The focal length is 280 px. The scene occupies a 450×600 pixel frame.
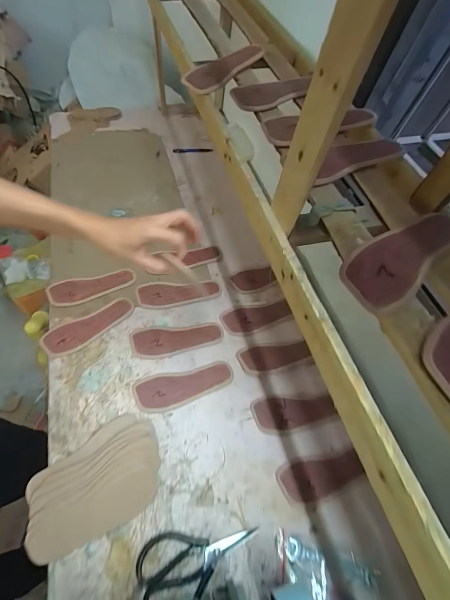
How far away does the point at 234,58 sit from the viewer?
0.52m

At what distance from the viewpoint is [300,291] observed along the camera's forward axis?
308 millimetres

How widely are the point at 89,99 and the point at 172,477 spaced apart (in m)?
1.50

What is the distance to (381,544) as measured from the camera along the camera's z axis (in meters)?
0.47

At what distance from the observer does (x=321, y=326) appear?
0.933 feet

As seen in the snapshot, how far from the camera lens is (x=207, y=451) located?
51.4 centimetres

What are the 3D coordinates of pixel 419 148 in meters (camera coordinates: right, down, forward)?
(0.486, -0.385, 0.768)

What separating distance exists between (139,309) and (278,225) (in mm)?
404

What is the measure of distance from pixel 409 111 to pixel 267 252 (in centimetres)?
63.4

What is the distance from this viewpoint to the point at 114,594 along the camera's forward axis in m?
0.40

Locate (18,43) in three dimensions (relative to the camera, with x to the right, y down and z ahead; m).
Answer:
(-1.044, -1.292, 1.350)

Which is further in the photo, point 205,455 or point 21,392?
point 21,392

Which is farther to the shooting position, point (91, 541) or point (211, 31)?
point (211, 31)

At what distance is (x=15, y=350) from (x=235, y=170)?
4.238ft

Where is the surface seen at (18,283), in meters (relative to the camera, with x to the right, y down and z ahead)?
(-0.751, -0.060, 0.970)

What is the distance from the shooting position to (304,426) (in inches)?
21.59

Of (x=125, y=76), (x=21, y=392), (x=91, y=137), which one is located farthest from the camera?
(x=125, y=76)

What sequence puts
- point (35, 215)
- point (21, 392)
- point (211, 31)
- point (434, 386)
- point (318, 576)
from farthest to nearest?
1. point (21, 392)
2. point (211, 31)
3. point (318, 576)
4. point (35, 215)
5. point (434, 386)

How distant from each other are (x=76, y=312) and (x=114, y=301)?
8.5 cm

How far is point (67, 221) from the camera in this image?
14.28 inches

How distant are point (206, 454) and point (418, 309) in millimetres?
409

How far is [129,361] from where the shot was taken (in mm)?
571

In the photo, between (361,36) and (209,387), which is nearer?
(361,36)
